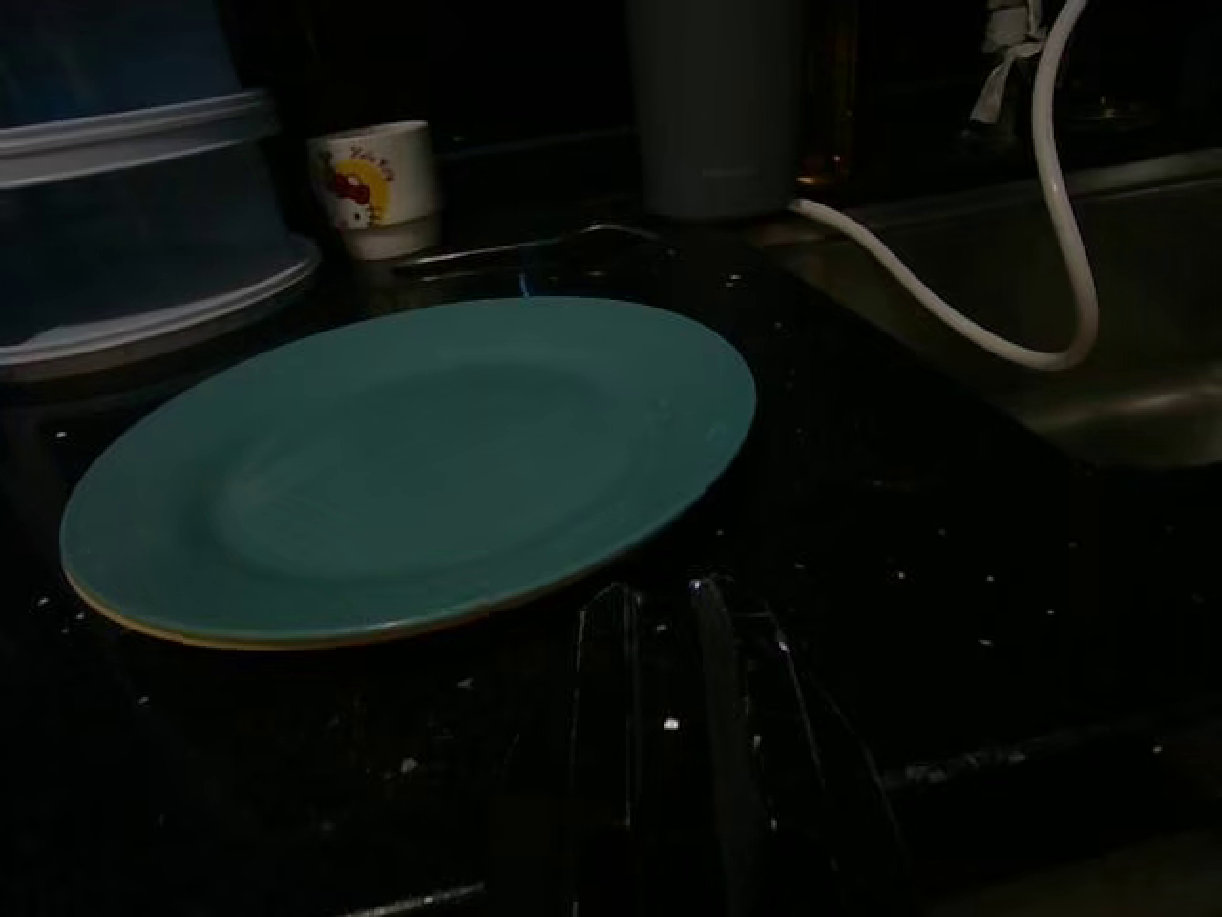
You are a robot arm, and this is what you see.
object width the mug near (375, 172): 7.9 cm
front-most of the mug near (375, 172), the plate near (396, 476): The plate
